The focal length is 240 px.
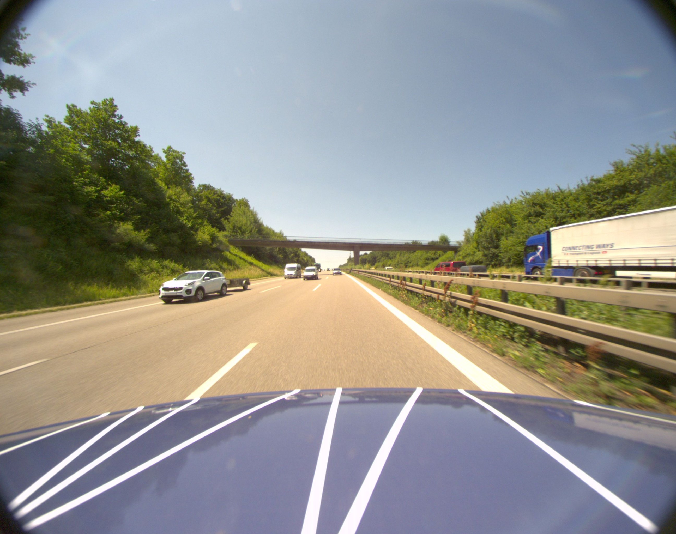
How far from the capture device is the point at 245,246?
65.2m

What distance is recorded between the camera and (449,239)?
70.5 metres

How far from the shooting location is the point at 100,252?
20874 mm

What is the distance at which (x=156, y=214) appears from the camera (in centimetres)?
2928

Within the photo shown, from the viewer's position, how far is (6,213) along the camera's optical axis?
1440 cm

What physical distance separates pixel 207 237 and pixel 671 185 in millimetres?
49971

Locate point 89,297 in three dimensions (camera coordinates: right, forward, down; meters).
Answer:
(-15.25, 14.46, 1.71)

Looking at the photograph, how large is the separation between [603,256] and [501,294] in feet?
53.3

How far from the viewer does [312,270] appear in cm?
3456

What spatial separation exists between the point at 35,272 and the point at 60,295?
225cm

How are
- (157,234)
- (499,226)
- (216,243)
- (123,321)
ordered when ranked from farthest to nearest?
(499,226), (216,243), (157,234), (123,321)

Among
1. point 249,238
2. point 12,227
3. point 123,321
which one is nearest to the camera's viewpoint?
point 123,321

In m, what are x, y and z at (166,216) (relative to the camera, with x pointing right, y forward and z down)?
(-22.46, 30.79, -6.86)

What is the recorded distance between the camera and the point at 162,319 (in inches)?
342

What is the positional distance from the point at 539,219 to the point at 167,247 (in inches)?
1948

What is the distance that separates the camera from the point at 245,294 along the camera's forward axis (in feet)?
53.9

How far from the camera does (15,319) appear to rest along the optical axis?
9.39 m

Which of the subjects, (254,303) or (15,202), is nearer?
(254,303)

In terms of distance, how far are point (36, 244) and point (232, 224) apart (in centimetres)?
4977

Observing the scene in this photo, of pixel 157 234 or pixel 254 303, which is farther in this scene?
pixel 157 234

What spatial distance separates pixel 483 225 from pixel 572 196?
16178 mm

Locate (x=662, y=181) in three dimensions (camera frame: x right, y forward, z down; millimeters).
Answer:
(28489, 20952, -7775)
